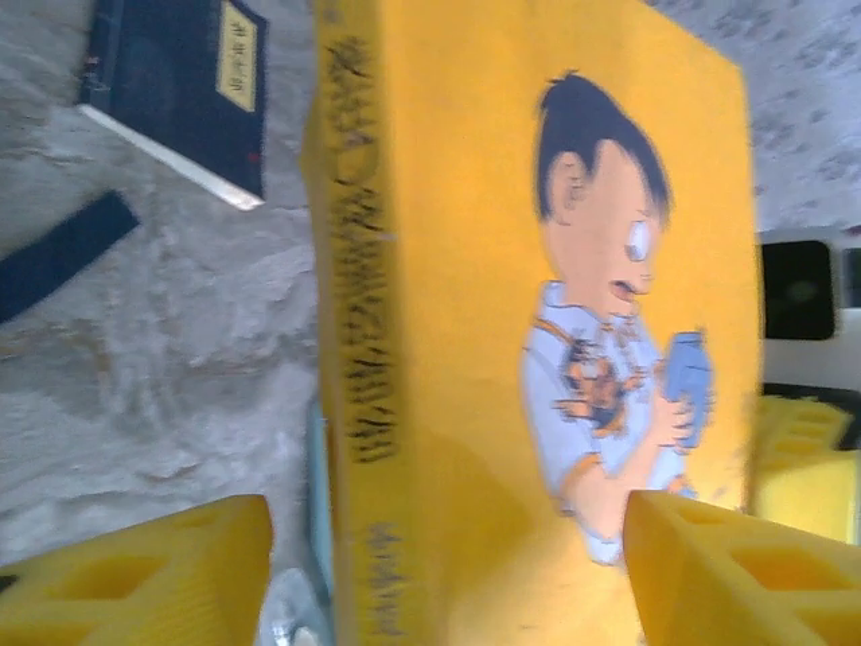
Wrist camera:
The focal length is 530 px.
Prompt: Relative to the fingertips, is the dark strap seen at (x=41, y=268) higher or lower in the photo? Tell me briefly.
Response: In the photo, the dark strap seen at (x=41, y=268) appears higher than the fingertips.

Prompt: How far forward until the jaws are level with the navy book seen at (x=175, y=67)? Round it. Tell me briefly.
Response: The navy book seen at (x=175, y=67): 13 inches.

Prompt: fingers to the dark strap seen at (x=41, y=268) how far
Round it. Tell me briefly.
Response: Approximately 10 inches.

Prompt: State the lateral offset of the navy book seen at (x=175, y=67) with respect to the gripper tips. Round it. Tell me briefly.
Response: 7 inches left or so.

